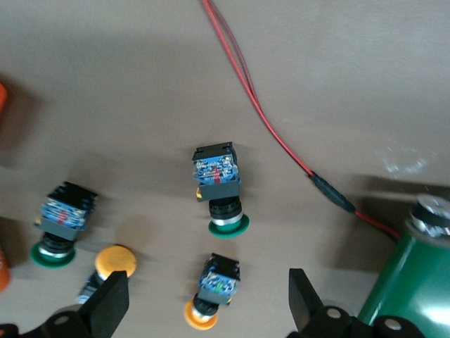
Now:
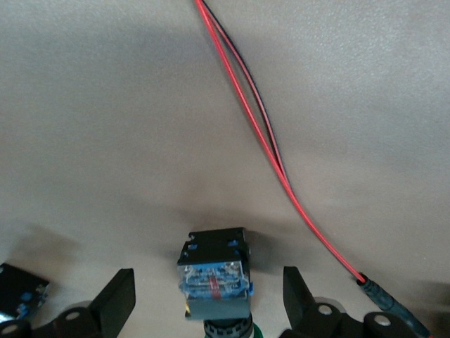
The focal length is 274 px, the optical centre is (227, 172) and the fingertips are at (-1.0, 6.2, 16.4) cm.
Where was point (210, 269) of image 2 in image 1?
[213, 161]
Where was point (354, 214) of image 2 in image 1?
[302, 128]
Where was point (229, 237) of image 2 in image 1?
[223, 146]
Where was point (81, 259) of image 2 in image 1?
[121, 174]
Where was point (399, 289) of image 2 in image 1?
[335, 180]
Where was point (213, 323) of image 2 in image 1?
[215, 203]
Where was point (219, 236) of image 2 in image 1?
[216, 146]
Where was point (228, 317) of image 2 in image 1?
[226, 196]
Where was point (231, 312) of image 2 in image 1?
[228, 191]
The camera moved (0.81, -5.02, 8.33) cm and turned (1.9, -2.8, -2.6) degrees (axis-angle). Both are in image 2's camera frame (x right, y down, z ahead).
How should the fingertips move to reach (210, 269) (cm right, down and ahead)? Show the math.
In image 1: (213, 161)
Lens distortion: small
Corrected for the turn = (213, 161) rotated by (-1.9, 2.8, 2.6) degrees = (227, 170)
Parallax in y = 170 - 269 = -99 px
Pixels from centre = 170 - 172 = -2 px
Depth = (focal length · move down - pixels from centre · move ahead) / parallax = (274 · (-5.02) - (-2) · 8.33) / (-99) = (-1375.48 - (-16.66)) / (-99) = -1358.82 / (-99) = 13.7 cm
Right of the camera = (x - centre x) · depth / focal length = (210 - 227) · 13.7 / 274 = -0.8 cm
Down from the camera = (y - centre y) · depth / focal length = (269 - 172) · 13.7 / 274 = 4.8 cm
Offset = (right, down, depth) - fingertips = (-0.8, 4.8, 13.7) - (-1.0, 6.2, 16.4) = (0.2, -1.4, -2.7) cm
Between the fingers? maybe
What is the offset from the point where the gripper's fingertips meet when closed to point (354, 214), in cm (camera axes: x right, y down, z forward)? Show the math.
In image 1: (302, 128)
Lens distortion: small
Corrected for the turn = (302, 128) rotated by (-1.9, 2.8, 2.6) degrees = (318, 140)
Parallax in y = 140 - 214 = -74 px
Pixels from centre = 140 - 172 = -32 px
Depth = (focal length · move down - pixels from centre · move ahead) / parallax = (274 · (-5.02) - (-32) · 8.33) / (-74) = (-1375.48 - (-266.56)) / (-74) = -1108.92 / (-74) = 15.0 cm
Right of the camera = (x - centre x) · depth / focal length = (354 - 227) · 15.0 / 274 = 7.0 cm
Down from the camera = (y - centre y) · depth / focal length = (214 - 172) · 15.0 / 274 = 2.3 cm
Offset = (right, down, depth) - fingertips = (7.0, 2.3, 15.0) - (-1.0, 6.2, 16.4) = (8.0, -3.9, -1.4) cm
Between the fingers? no
